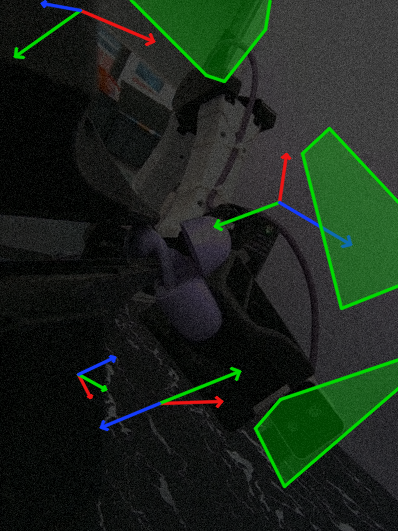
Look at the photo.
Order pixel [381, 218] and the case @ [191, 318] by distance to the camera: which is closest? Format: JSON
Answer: {"result": "case @ [191, 318]"}
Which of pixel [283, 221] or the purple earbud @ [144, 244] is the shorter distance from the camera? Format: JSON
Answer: {"result": "purple earbud @ [144, 244]"}
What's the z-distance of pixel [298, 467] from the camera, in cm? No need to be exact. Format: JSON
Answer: {"result_cm": 45}
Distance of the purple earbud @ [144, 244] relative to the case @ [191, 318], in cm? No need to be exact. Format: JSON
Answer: {"result_cm": 4}
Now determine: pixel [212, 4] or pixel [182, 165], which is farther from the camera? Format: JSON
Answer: {"result": "pixel [212, 4]"}
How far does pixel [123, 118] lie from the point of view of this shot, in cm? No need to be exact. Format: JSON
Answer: {"result_cm": 252}
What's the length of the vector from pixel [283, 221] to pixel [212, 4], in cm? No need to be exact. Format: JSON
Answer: {"result_cm": 309}
